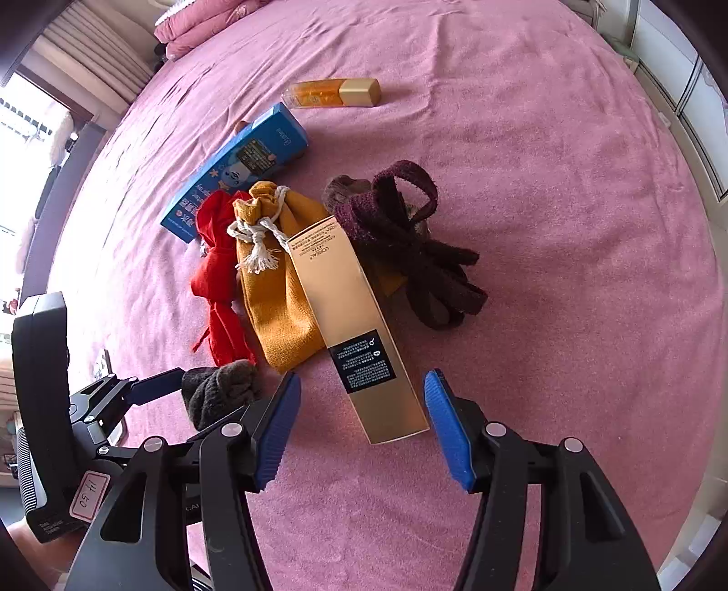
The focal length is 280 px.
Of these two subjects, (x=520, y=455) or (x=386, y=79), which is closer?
(x=520, y=455)

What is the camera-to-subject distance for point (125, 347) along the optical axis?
0.29m

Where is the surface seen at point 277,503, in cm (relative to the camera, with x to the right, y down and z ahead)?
(-7.0, 16.4, 18.2)

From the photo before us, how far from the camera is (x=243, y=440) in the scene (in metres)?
0.07

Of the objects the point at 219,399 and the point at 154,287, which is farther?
the point at 154,287

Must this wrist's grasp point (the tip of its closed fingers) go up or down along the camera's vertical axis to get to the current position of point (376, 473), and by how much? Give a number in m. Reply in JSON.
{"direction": "down", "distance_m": 0.078}

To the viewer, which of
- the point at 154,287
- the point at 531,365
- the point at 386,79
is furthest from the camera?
the point at 154,287

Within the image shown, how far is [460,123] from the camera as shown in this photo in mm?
205

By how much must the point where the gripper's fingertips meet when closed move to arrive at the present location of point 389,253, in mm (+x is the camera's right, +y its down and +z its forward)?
(13, -64, 17)

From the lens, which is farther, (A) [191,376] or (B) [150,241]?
(B) [150,241]

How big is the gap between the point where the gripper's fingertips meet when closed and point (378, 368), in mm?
13

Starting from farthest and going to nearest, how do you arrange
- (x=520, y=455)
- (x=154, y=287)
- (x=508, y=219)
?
(x=154, y=287) → (x=508, y=219) → (x=520, y=455)

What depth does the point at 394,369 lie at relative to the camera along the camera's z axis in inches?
5.40

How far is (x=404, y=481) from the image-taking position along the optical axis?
0.16 m

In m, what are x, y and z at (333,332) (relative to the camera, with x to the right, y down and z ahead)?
(-0.015, 0.014, 0.145)

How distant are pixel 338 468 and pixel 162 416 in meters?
0.22

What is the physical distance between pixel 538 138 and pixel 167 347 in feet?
1.42

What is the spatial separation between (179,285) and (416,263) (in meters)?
0.27

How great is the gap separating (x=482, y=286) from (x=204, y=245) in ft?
0.81

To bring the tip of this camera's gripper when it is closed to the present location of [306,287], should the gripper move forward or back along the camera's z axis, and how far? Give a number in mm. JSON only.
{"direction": "forward", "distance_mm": 19}

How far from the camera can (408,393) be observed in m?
0.14

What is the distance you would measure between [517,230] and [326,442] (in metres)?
0.20

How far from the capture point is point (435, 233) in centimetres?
19.1

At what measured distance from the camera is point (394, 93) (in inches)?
9.30

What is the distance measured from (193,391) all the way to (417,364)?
0.17 meters

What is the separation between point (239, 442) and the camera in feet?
0.23

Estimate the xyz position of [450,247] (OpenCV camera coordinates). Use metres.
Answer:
(0.049, -0.033, 0.149)
